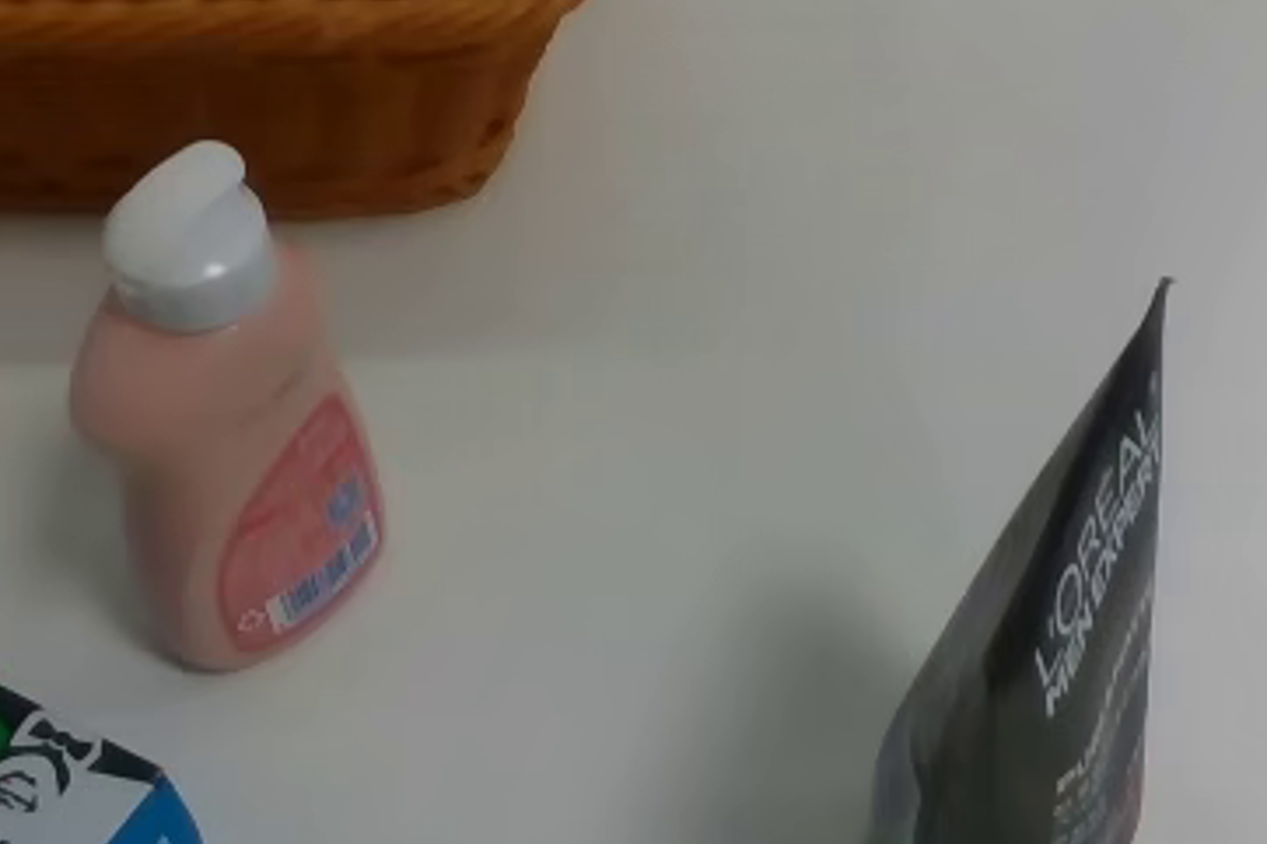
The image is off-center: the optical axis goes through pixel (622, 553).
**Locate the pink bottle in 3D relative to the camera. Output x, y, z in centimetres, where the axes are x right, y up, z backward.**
(-7.4, 3.0, -37.6)

